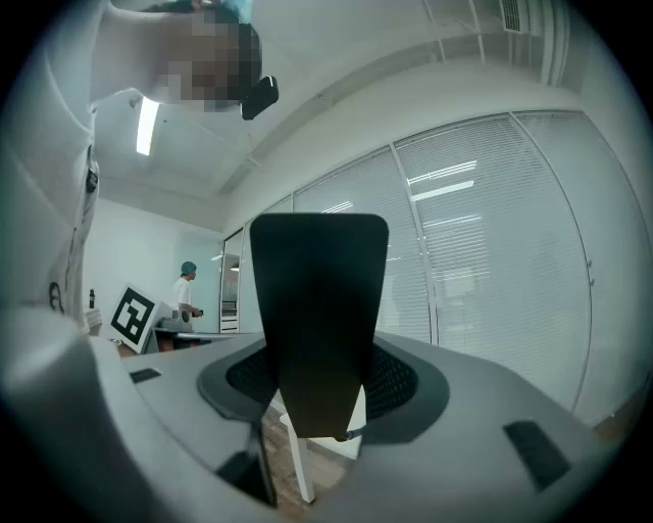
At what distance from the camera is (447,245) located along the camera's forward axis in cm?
73.5

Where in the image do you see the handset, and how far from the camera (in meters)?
(318, 318), 0.075 meters

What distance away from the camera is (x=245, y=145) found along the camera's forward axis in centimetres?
177.8

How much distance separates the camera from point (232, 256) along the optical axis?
2.460 meters

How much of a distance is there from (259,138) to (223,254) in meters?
2.076

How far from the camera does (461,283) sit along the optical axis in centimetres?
66.1

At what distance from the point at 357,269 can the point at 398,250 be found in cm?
94.2

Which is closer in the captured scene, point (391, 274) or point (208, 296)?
point (391, 274)

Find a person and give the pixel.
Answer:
(187, 290)

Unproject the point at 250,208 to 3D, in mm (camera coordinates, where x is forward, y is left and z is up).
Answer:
(2069, 1125, 723)

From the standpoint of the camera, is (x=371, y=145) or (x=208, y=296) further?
(x=208, y=296)

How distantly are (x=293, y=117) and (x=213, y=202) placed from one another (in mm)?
2162

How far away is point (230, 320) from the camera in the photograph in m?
2.381

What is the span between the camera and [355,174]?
1183 mm

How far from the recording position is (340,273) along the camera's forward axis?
0.234 feet

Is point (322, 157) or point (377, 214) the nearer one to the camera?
point (377, 214)

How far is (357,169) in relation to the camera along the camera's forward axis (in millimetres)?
1182

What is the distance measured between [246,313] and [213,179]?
8.003 feet

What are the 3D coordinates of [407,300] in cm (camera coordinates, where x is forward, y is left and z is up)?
(83.1, -47.4, -25.1)
